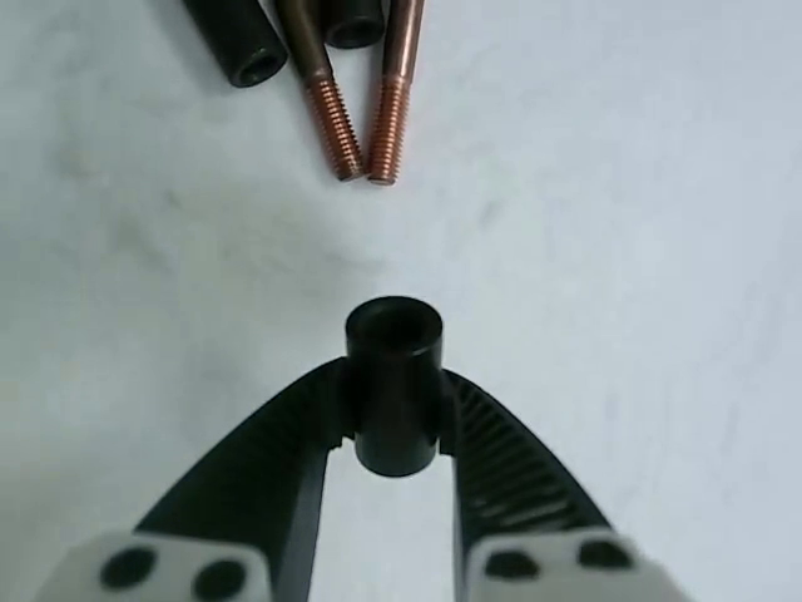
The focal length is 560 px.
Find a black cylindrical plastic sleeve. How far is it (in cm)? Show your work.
Pixel: (352, 21)
Opposite edges: (322, 24), (384, 24)
Size in the image = 384 - 322 = 62 px
True size ~ 1.7 cm
Distance = focal length * true size / size in the image = 560 * 1.7 / 62 = 15.4 cm
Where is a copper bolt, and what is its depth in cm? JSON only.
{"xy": [305, 40], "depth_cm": 15.8}
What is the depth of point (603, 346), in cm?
17.6
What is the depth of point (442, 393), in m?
0.125
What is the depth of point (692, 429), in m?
0.180
